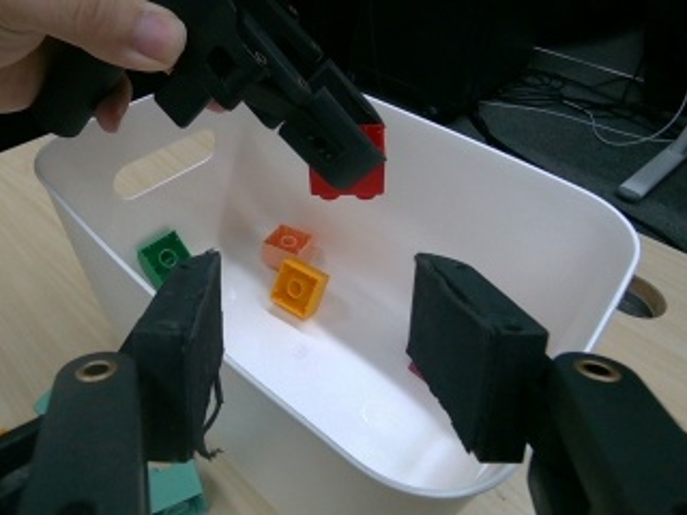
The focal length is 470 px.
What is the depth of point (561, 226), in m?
0.234
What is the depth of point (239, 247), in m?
0.388
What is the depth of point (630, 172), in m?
1.575
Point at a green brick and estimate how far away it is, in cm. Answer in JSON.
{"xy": [164, 256], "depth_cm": 33.7}
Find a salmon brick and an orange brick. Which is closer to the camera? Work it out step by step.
Salmon brick: pixel (286, 243), depth ≈ 36.8 cm
Orange brick: pixel (301, 288), depth ≈ 33.3 cm
Compare the depths: 33.3 < 36.8
Closer to the camera: orange brick
